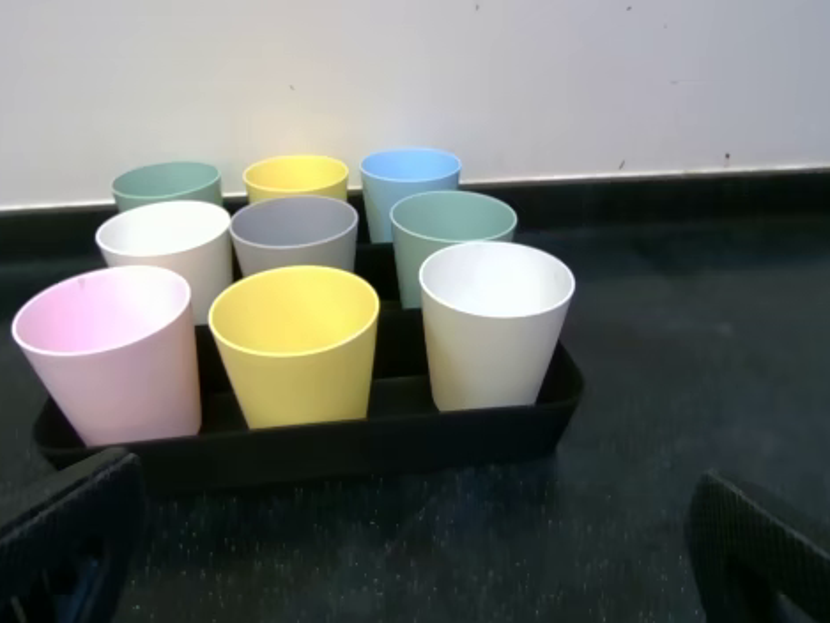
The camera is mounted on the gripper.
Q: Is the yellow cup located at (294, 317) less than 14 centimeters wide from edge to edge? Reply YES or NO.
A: YES
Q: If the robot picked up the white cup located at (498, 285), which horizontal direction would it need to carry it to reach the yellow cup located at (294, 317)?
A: left
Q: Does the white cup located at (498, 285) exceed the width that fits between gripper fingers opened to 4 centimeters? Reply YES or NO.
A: YES
